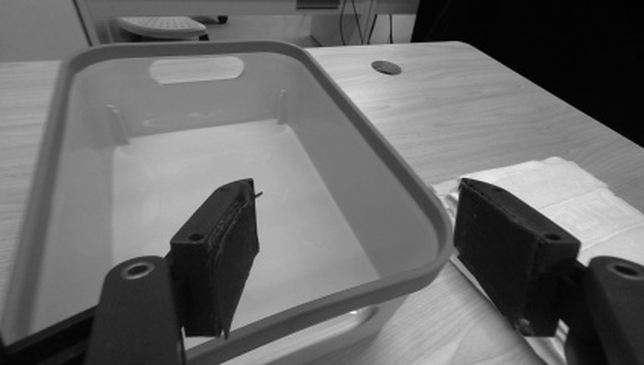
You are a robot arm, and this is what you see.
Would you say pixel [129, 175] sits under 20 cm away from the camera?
No.
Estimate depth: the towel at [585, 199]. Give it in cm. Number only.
29.0
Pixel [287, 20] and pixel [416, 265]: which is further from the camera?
pixel [287, 20]
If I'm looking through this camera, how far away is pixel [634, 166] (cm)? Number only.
41.1
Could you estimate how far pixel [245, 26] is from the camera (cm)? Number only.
202.3
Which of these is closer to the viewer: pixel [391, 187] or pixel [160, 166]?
pixel [391, 187]
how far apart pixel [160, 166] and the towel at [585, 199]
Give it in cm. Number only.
38.1
